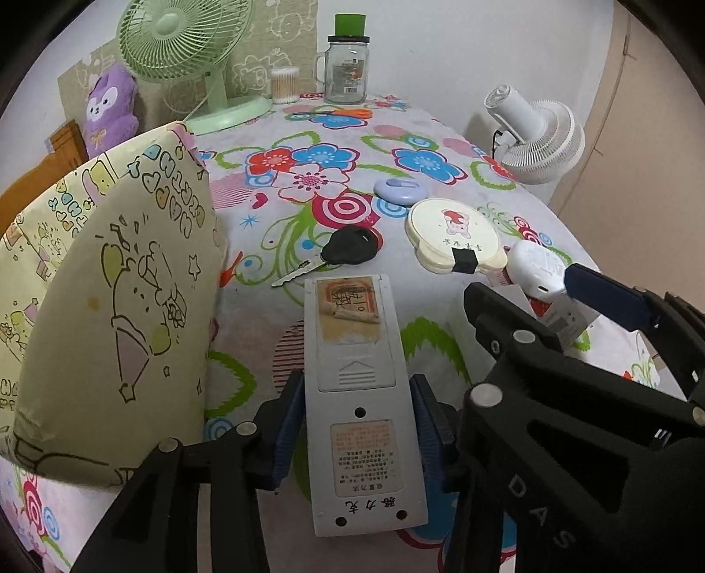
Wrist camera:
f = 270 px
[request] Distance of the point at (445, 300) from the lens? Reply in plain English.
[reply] I'd estimate 16.0 centimetres.
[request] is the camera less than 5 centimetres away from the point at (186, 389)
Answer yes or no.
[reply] no
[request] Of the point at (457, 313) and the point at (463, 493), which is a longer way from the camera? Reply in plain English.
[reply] The point at (457, 313) is deeper.
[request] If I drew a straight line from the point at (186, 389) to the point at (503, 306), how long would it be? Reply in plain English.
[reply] Looks like 13.2 centimetres.
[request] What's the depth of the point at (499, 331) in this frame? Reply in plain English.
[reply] About 8.4 centimetres.
